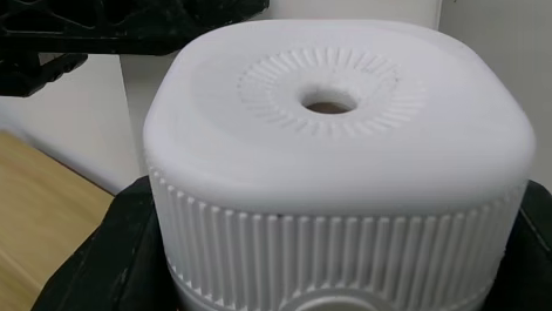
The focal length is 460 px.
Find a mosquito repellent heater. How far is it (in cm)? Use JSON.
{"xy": [335, 200], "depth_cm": 5.6}
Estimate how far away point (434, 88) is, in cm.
7.1
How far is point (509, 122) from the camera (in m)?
0.064
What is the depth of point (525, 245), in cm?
6.8
